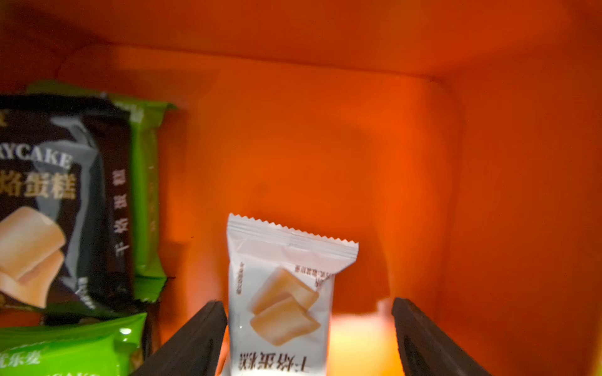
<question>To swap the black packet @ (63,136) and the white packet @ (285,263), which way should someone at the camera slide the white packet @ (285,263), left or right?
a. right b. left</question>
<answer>b.</answer>
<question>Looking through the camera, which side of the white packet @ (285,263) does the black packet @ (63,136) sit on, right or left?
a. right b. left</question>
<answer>b.</answer>
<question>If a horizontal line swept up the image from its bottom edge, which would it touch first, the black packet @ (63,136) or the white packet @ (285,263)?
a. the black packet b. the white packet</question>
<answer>b.</answer>
